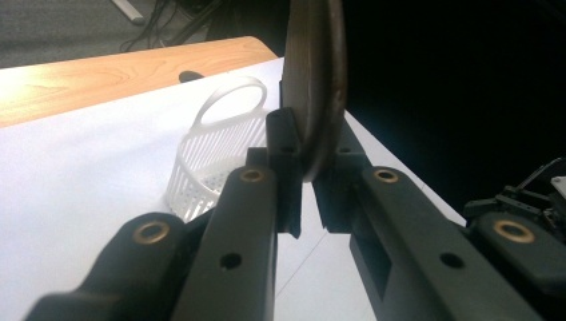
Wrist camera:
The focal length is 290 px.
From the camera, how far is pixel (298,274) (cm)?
32.8

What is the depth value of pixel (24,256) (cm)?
22.6

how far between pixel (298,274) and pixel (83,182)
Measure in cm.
24.3

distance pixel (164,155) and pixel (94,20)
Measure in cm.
138.3

